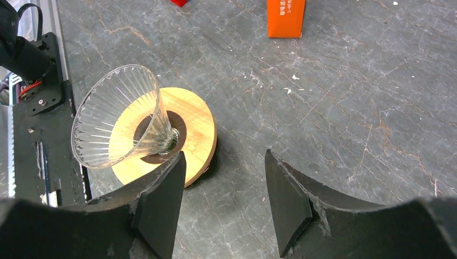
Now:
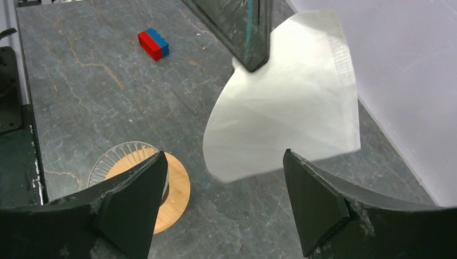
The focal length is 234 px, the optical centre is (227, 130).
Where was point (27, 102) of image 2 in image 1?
[67, 78]
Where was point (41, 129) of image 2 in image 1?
[78, 100]
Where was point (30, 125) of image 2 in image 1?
[69, 99]
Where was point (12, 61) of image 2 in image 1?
[53, 44]
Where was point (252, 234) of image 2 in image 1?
hidden
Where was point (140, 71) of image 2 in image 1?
[165, 22]
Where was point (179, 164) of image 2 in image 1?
[198, 100]
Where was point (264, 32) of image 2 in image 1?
moved
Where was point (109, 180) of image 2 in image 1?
on the gripper
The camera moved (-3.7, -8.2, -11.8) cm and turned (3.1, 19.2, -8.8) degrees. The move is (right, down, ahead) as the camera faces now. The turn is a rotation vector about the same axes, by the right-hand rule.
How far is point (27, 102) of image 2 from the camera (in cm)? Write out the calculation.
Same point in image 1: (67, 78)
Lens distortion: small
Without the rotation = (67, 78) rotated by (-3.1, -19.2, 8.8) degrees = (-70, 35)
Shift in x = -70 - 27 = -97 px
Pixels from centre = -70 - 227 = -297 px
Depth = (focal length * move right - pixels from centre * move ahead) / shift = (234 * (-3.7) - (-297) * (-11.8)) / (-97) = (-865.8 - 3504.6) / (-97) = -4370.4 / (-97) = 45.1 cm
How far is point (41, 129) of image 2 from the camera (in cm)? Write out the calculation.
Same point in image 1: (78, 100)
Lens distortion: small
Without the rotation = (78, 100) rotated by (-3.1, -19.2, 8.8) degrees = (-57, 67)
Shift in x = -57 - 41 = -98 px
Pixels from centre = -57 - 227 = -284 px
Depth = (focal length * move right - pixels from centre * move ahead) / shift = (234 * (-3.7) - (-284) * (-11.8)) / (-98) = (-865.8 - 3351.2) / (-98) = -4217 / (-98) = 43.0 cm
